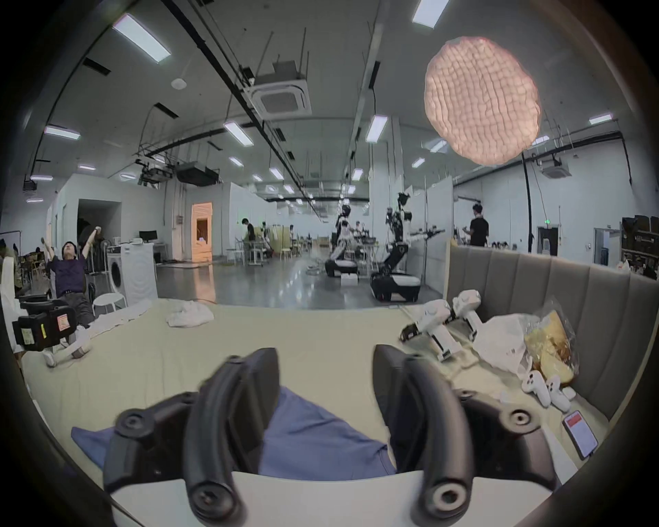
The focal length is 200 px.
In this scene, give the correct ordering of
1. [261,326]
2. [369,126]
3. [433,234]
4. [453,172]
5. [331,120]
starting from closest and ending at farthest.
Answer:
[261,326]
[433,234]
[369,126]
[331,120]
[453,172]

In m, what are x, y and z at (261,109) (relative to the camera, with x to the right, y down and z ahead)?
(-1.243, -2.822, 2.693)

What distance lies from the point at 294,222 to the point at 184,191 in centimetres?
477.3

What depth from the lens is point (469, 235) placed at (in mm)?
3386

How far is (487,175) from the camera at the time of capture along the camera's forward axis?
18.298ft

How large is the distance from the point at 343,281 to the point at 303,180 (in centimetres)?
571.1

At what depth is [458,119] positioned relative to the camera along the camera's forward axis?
841mm

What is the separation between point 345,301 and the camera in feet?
8.767

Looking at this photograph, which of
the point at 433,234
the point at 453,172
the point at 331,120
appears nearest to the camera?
the point at 433,234

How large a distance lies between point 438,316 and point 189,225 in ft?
26.903

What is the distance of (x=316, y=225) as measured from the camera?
7154 millimetres

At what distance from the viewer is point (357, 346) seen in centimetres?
65.9

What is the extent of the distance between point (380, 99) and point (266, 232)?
5.747m

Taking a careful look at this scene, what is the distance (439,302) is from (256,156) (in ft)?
25.961

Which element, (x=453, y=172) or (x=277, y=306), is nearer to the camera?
(x=277, y=306)

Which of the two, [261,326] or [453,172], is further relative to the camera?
[453,172]

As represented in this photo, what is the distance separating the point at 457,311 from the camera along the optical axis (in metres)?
0.720

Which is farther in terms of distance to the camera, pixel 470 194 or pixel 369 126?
pixel 470 194

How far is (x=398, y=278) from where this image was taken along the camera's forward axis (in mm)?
2552

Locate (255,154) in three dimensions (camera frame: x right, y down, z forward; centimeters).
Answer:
(-280.9, -415.8, 630.0)

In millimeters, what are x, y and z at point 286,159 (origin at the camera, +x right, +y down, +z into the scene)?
(-1702, -4130, 6907)

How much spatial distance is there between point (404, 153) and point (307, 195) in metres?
4.009

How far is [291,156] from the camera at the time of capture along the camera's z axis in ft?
22.768
